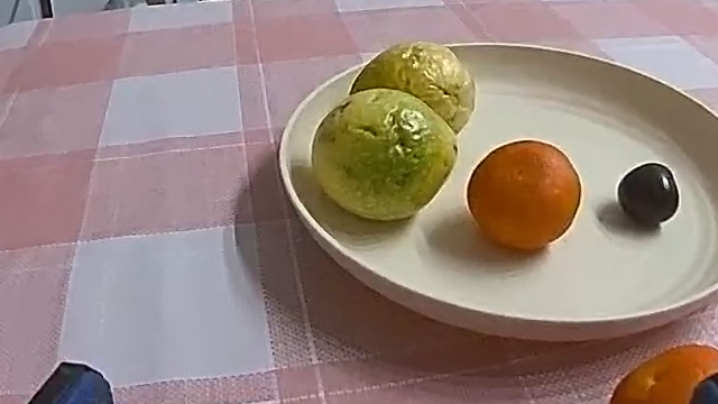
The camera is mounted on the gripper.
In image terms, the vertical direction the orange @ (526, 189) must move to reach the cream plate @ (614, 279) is down.
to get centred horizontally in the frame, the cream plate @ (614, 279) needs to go left.
